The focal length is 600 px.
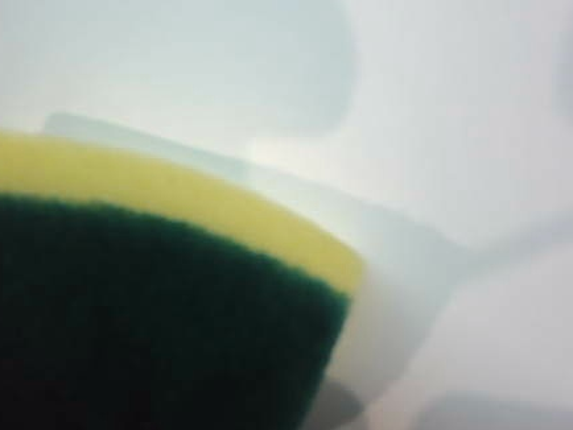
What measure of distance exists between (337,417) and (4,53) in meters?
0.084

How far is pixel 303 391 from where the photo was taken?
0.098 m

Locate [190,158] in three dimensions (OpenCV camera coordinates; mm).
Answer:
(-16, -9, 98)

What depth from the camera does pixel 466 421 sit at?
0.304 feet

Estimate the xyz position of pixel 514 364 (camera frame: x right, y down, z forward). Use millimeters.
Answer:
(33, 22, 90)

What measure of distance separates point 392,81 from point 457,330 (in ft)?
0.124

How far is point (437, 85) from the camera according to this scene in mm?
88

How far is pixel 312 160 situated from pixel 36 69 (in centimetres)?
5.1

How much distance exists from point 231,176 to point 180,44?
2.3 centimetres

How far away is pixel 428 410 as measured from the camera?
0.308 ft

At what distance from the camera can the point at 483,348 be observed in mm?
91

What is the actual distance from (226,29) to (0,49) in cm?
4.2

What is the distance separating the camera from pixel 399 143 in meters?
0.090

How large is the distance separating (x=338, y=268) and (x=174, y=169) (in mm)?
31

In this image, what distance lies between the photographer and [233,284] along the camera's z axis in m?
0.099

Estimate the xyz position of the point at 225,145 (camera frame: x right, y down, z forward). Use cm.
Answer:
(-1.0, -1.1, 9.6)

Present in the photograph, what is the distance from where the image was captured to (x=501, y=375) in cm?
9.1

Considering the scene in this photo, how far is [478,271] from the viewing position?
0.294ft
